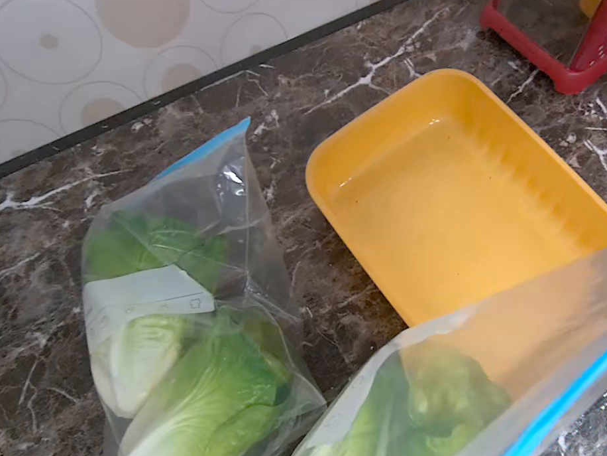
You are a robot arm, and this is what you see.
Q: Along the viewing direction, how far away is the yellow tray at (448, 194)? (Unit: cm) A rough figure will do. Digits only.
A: 54
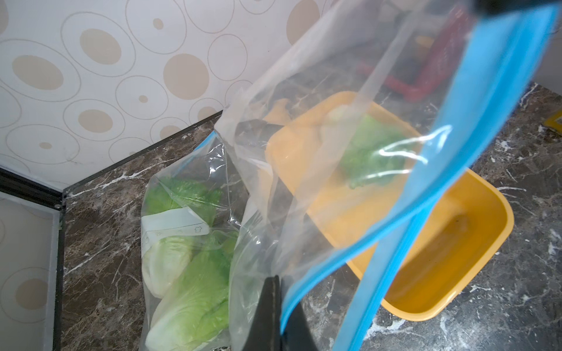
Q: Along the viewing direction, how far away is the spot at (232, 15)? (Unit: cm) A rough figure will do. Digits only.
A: 44
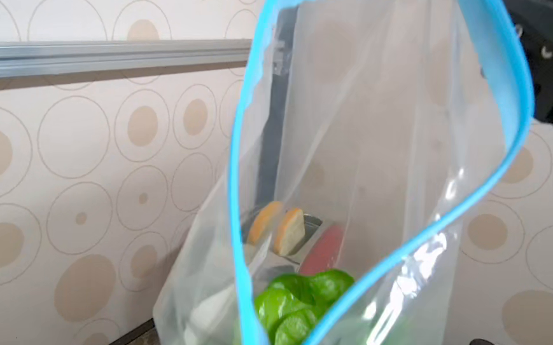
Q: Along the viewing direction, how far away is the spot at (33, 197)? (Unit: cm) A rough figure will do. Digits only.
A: 53
